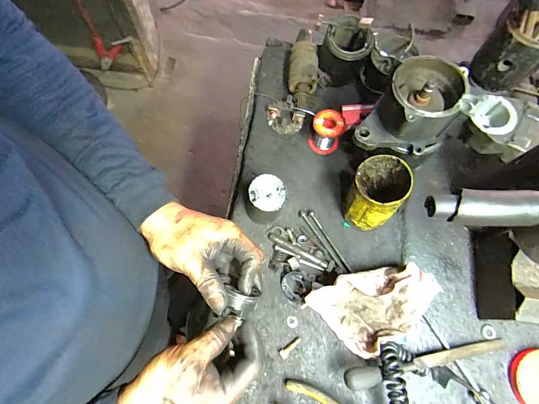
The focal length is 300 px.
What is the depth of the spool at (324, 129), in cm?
52.0
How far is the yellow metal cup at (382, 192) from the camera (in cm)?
45.6
